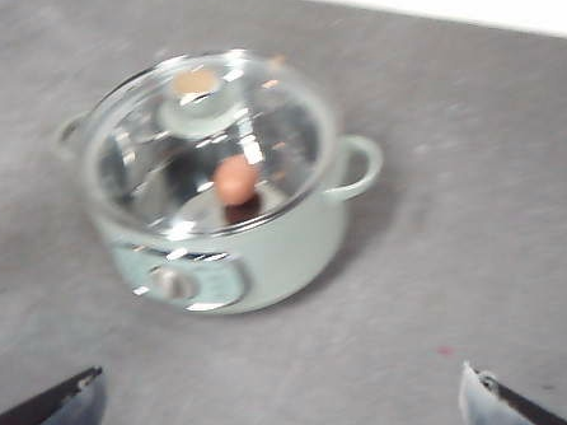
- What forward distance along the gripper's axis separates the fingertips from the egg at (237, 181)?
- The egg at (237, 181) lies ahead of the gripper tips, along the gripper axis, by 43.3 centimetres.
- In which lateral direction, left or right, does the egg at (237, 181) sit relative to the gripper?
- Compared with the jaws, the egg at (237, 181) is off to the left.
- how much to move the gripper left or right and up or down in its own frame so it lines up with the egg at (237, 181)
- The alignment correction needed for the egg at (237, 181) in the gripper's own frame is 5.5 centimetres left and 4.6 centimetres down.
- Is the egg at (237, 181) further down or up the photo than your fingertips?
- The egg at (237, 181) is further up in the photo.
